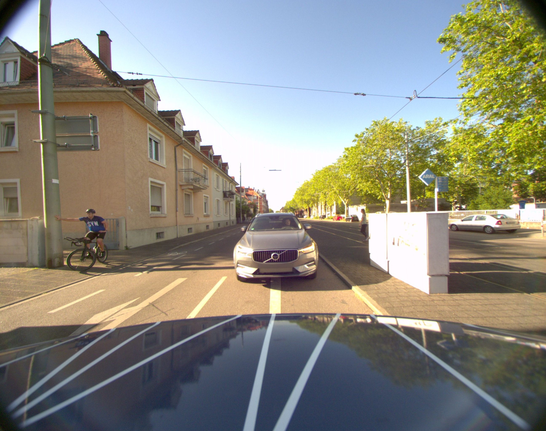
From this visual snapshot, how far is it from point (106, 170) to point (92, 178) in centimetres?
82

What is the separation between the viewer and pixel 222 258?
790 cm

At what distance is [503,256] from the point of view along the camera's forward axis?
6504mm

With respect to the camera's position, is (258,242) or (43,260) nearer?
(258,242)

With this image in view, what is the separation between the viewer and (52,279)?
17.8ft

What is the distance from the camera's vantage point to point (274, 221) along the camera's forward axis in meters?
5.77

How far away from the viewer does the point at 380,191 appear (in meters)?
34.4

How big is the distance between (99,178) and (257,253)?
999 cm

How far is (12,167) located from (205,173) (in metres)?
12.6

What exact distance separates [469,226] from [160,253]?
21848 millimetres

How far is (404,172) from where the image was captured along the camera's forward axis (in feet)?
94.5

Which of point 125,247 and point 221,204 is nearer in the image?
point 125,247

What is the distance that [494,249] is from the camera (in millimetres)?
7676

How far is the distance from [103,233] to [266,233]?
5558 millimetres

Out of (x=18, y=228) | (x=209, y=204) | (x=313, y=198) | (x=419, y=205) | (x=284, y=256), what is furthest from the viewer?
(x=313, y=198)

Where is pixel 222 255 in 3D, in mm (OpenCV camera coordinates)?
(-2270, 1682, 8472)

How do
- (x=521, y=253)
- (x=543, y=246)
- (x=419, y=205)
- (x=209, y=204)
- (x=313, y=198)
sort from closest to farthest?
(x=521, y=253) < (x=543, y=246) < (x=209, y=204) < (x=419, y=205) < (x=313, y=198)

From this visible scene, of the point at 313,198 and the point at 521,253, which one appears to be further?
the point at 313,198

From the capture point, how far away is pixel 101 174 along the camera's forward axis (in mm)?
9194

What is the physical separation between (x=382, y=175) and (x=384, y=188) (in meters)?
2.76

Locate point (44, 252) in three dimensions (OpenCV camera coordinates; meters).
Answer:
(-6.90, 1.04, 5.75)

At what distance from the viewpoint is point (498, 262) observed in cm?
558

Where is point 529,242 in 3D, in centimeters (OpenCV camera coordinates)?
(1333, 129, 1001)
